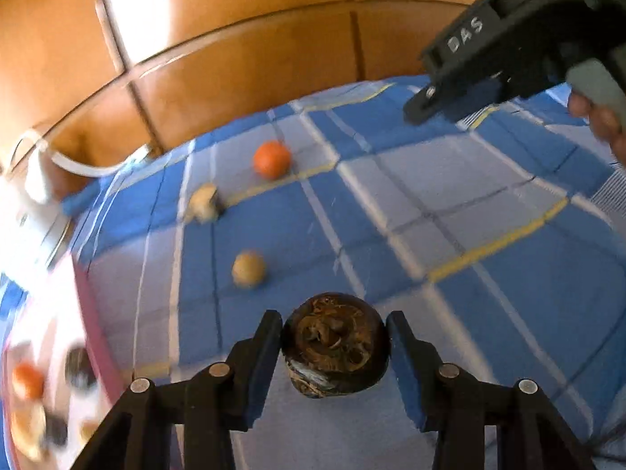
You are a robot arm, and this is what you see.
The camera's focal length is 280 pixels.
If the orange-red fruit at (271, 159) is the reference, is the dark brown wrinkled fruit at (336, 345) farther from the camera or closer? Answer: Closer.
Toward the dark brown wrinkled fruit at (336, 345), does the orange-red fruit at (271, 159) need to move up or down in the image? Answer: Down.
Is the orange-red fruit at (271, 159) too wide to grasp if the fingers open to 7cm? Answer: No.
